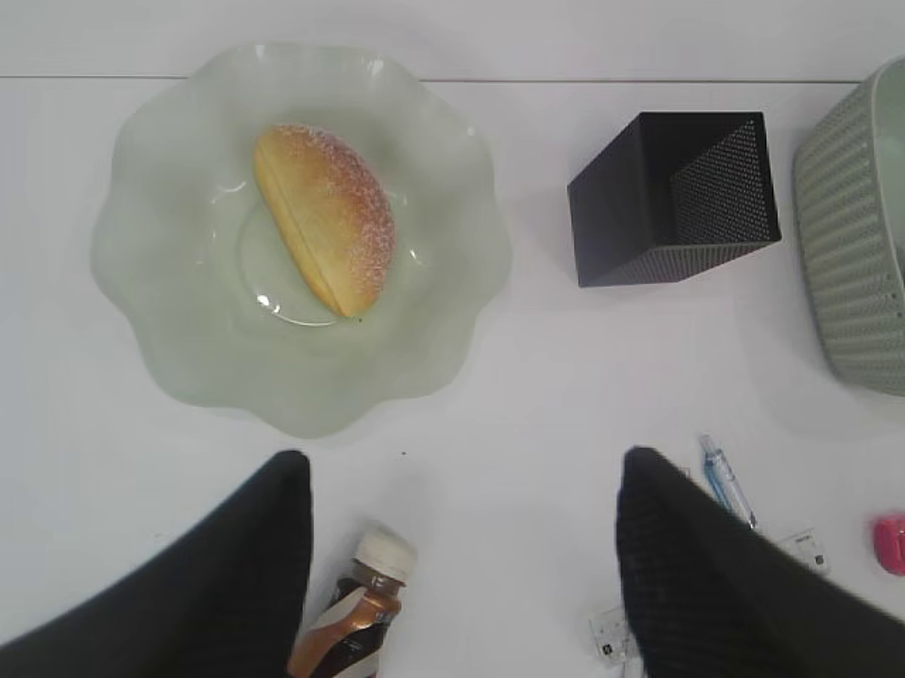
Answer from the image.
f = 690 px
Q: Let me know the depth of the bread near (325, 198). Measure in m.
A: 0.370
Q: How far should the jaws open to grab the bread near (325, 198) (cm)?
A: 6.1
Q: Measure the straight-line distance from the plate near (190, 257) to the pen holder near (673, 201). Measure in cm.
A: 30.6
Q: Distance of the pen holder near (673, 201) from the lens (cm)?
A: 46.2
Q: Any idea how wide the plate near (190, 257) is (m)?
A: 0.215
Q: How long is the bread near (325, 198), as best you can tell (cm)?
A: 10.9
